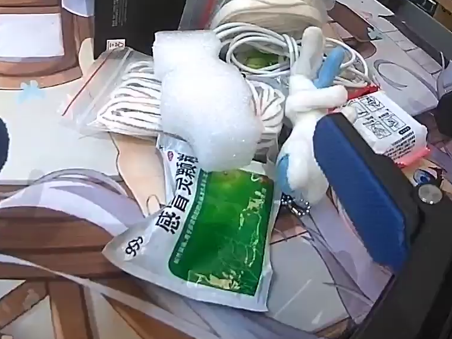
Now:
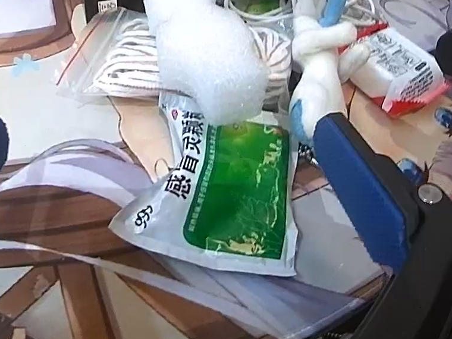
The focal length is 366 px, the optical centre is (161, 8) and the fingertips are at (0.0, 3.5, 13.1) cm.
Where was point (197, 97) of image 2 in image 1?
[194, 143]
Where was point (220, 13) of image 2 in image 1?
[223, 67]
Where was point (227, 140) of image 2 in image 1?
[216, 185]
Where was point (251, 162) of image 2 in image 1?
[236, 207]
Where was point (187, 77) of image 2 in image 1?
[186, 124]
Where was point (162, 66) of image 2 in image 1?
[163, 111]
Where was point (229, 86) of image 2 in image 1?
[224, 138]
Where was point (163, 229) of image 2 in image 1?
[151, 259]
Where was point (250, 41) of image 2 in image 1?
[247, 97]
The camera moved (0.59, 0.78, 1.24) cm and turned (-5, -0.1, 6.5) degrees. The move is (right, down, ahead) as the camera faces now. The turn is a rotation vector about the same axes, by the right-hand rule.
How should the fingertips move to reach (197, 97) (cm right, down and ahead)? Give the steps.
Same point in image 1: (194, 143)
Lens distortion: too large to triangulate
Estimated depth ~ 13.5 cm
Right of the camera = (x - centre x) * depth / focal length = (197 - 161) * 13.5 / 366 = 1.3 cm
Down from the camera = (y - centre y) * depth / focal length = (97 - 8) * 13.5 / 366 = 3.3 cm
From the fingertips = (right, down, depth) - fingertips = (1.3, 3.3, 13.5) - (0.0, 3.5, 13.1) = (1.3, -0.2, 0.4) cm
Between the fingers? yes
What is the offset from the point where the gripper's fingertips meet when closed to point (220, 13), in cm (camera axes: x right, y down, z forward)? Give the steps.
Same point in image 1: (223, 67)
Lens distortion: too large to triangulate
Estimated depth ~ 15.9 cm
Right of the camera = (x - centre x) * depth / focal length = (220 - 161) * 15.9 / 366 = 2.6 cm
Down from the camera = (y - centre y) * depth / focal length = (13 - 8) * 15.9 / 366 = 0.2 cm
From the fingertips = (right, down, depth) - fingertips = (2.6, 0.2, 15.9) - (0.0, 3.5, 13.1) = (2.6, -3.3, 2.8) cm
Between the fingers? no
